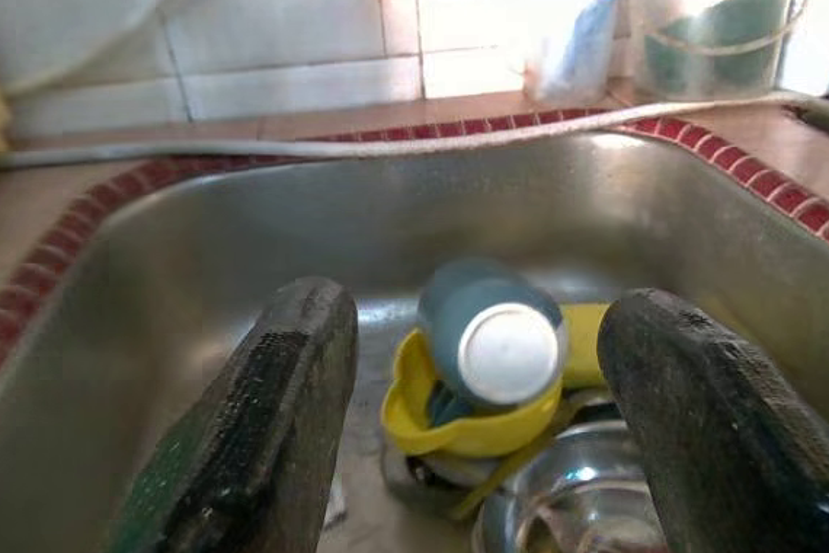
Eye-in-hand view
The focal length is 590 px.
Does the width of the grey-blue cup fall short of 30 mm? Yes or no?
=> no
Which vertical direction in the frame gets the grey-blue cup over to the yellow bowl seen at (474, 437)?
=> down
